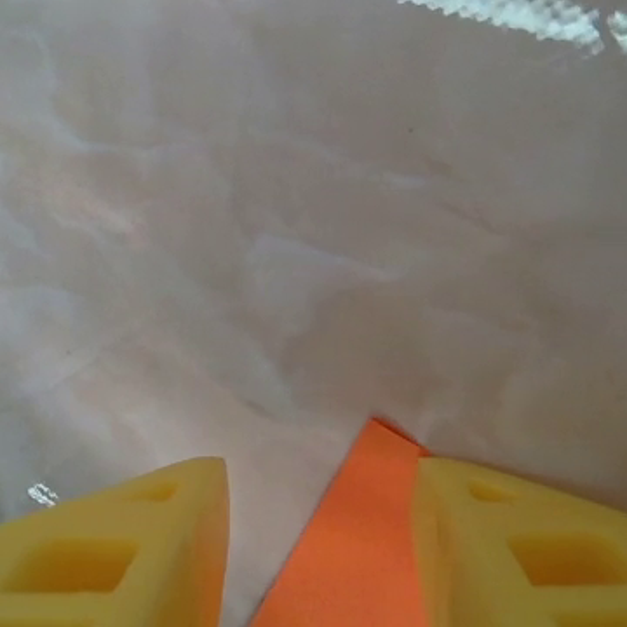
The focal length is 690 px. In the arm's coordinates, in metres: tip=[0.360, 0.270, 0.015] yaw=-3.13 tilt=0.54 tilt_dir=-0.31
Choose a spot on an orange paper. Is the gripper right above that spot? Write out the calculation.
Orange paper: at (345, 587)
Going straight down, the gripper lands at: (345, 466)
Error right in the picture ≈ -0.001 m
Error up in the picture ≈ -0.023 m
Picture right, in the arm's axes = (cos(yaw), sin(yaw)) = (cos(-3.13), sin(-3.13)) = (-1.000, -0.012)
Picture up, in the arm's axes = (-sin(yaw), cos(yaw)) = (0.012, -1.000)
Move = error right × picture right + error up × picture up = -0.001 × (-1.000, -0.012) + (-0.023) × (0.012, -1.000) = (0.001, 0.023) m
Target = tip + move = (0.360, 0.270) + (0.001, 0.023) = (0.361, 0.293) m
Length of the move = √(0.001² + 0.023²) = 0.023 m
Lined up (within 0.02 m)? 0.023 ≥ 0.02, so no
